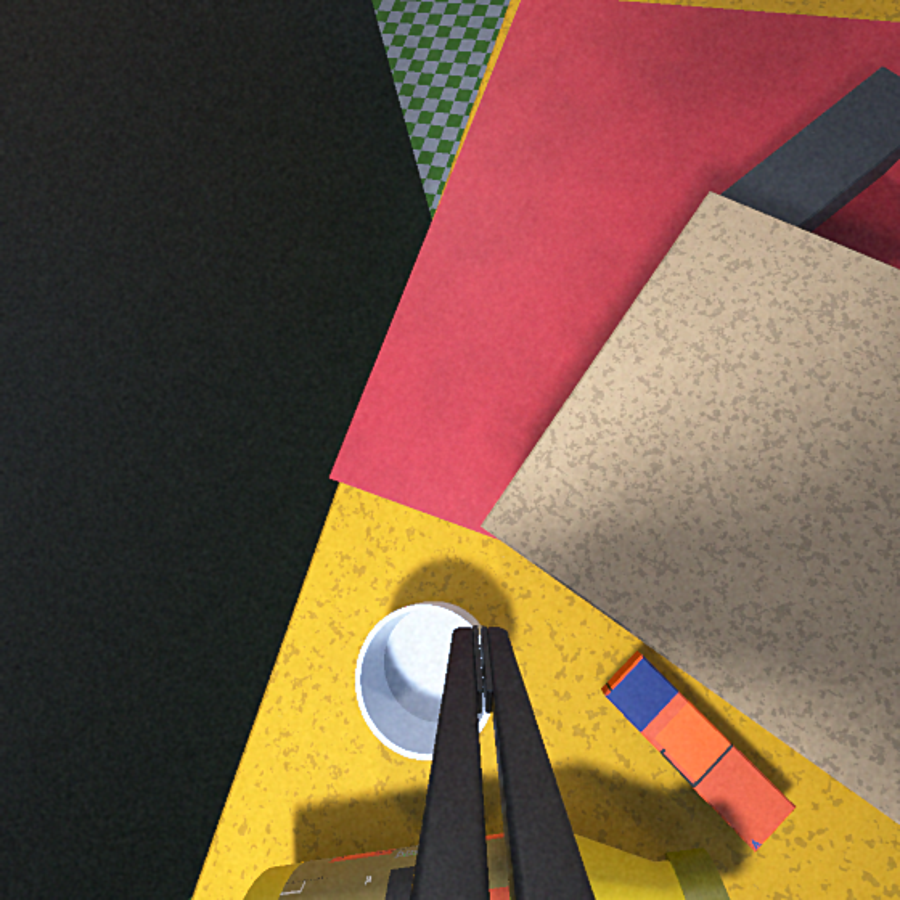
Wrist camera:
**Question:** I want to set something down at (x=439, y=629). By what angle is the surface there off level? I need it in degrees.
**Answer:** 0

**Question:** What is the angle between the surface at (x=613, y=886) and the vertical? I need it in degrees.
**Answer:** 29

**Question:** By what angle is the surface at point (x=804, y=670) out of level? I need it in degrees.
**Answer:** 0

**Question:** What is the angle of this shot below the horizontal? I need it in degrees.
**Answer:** 75

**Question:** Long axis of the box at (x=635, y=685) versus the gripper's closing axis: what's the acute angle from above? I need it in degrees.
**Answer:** 45

